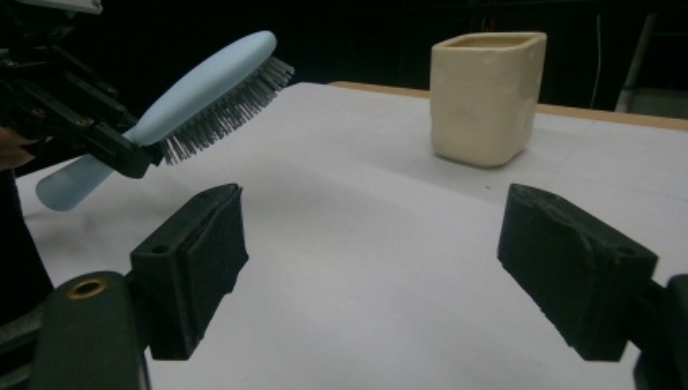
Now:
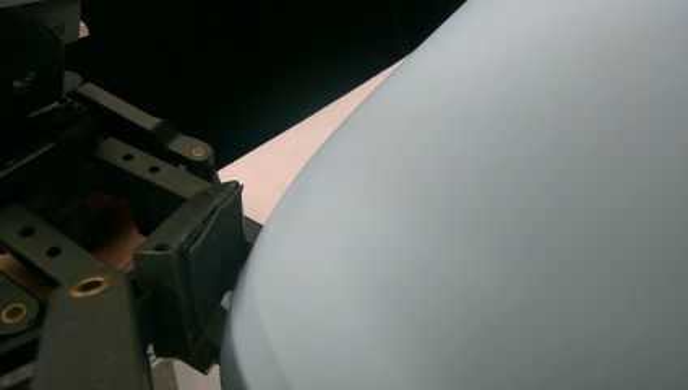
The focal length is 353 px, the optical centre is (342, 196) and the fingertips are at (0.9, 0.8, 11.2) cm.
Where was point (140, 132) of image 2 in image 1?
[83, 72]
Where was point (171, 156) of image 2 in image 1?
[98, 87]
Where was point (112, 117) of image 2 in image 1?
[70, 63]
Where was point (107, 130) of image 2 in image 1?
[68, 67]
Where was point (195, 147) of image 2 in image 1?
[109, 87]
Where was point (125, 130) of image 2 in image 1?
[76, 70]
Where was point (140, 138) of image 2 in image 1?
[83, 75]
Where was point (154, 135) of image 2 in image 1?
[90, 76]
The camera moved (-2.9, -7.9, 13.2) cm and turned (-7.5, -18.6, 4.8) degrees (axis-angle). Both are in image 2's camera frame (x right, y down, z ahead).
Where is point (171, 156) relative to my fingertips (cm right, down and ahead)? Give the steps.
Same point in image 1: (98, 87)
Lens distortion: small
Without the rotation = (98, 87) rotated by (7.5, 18.6, -4.8) degrees = (225, 69)
Disparity in y = 69 - 156 = -87 px
Pixels from centre = 69 - 196 = -127 px
Depth = (focal length * move down - pixels from centre * move ahead) / disparity = (353 * (-7.9) - (-127) * 13.2) / (-87) = (-2788.7 - (-1676.4)) / (-87) = -1112.3 / (-87) = 12.8 cm
Right of the camera = (x - centre x) * depth / focal length = (171 - 342) * 12.8 / 353 = -6.2 cm
Down from the camera = (y - centre y) * depth / focal length = (156 - 196) * 12.8 / 353 = -1.5 cm
From the fingertips = (right, down, depth) - fingertips = (-6.2, -1.5, 12.8) - (0.9, 0.8, 11.2) = (-7.1, -2.3, 1.6) cm
If I closed now, would that point be between the fingertips? no
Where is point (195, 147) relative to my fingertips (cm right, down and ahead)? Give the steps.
Same point in image 1: (109, 87)
Lens distortion: small
Without the rotation = (109, 87) rotated by (7.5, 18.6, -4.8) degrees = (234, 68)
Disparity in y = 68 - 147 = -79 px
Pixels from centre = 68 - 196 = -128 px
Depth = (focal length * move down - pixels from centre * move ahead) / disparity = (353 * (-7.9) - (-128) * 13.2) / (-79) = (-2788.7 - (-1689.6)) / (-79) = -1099.1 / (-79) = 13.9 cm
Right of the camera = (x - centre x) * depth / focal length = (195 - 342) * 13.9 / 353 = -5.8 cm
Down from the camera = (y - centre y) * depth / focal length = (147 - 196) * 13.9 / 353 = -1.9 cm
From the fingertips = (right, down, depth) - fingertips = (-5.8, -1.9, 13.9) - (0.9, 0.8, 11.2) = (-6.7, -2.7, 2.7) cm
If I closed now, would that point be between the fingertips? no
